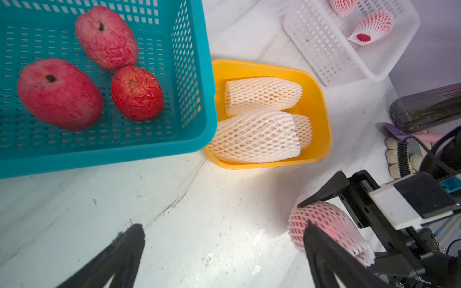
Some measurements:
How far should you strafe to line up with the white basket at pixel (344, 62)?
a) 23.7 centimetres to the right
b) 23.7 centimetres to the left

a)

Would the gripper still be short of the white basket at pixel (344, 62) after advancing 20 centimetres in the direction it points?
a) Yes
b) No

a)

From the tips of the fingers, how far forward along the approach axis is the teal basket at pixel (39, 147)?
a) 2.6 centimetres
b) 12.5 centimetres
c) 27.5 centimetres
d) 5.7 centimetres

b)

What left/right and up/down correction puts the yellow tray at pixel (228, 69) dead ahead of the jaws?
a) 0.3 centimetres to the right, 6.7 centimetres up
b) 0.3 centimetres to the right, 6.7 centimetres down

a)

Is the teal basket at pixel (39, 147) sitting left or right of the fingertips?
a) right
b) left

b)

